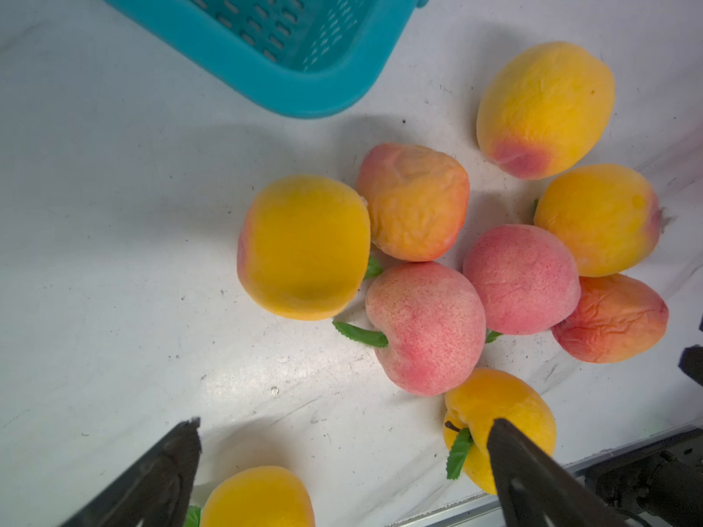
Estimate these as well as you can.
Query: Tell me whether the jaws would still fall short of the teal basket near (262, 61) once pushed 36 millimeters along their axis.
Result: Yep
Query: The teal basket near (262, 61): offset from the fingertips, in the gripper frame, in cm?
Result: Move the gripper 2.4 centimeters left, 10.0 centimeters up and 5.0 centimeters forward.
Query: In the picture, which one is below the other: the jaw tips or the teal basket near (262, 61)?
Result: The jaw tips appear below the teal basket near (262, 61) in the picture.
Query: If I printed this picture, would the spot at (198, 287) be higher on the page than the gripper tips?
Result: Yep.
